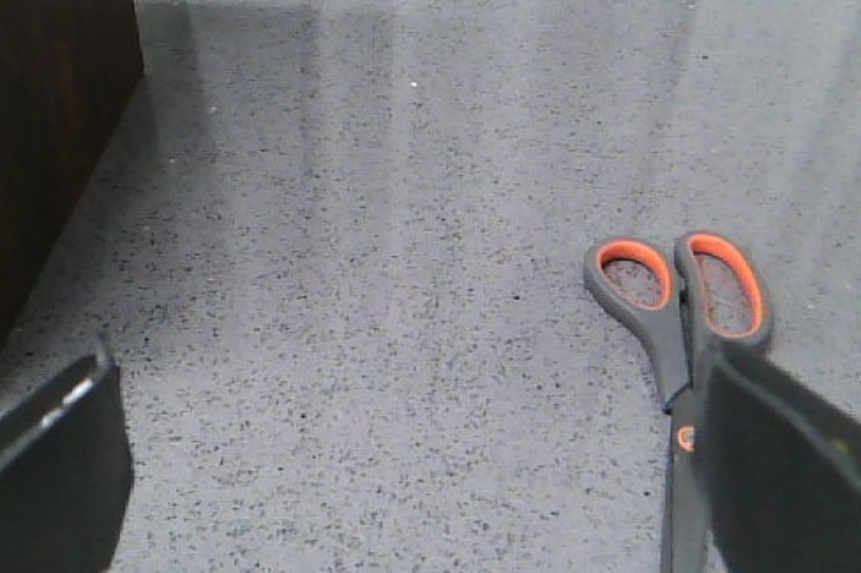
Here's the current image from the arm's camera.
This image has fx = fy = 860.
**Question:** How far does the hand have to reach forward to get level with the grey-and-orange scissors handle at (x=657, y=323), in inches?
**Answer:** ~8.5 inches

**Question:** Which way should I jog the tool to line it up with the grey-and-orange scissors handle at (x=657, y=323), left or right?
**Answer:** right

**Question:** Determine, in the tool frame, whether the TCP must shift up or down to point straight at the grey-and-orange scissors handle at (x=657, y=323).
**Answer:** down

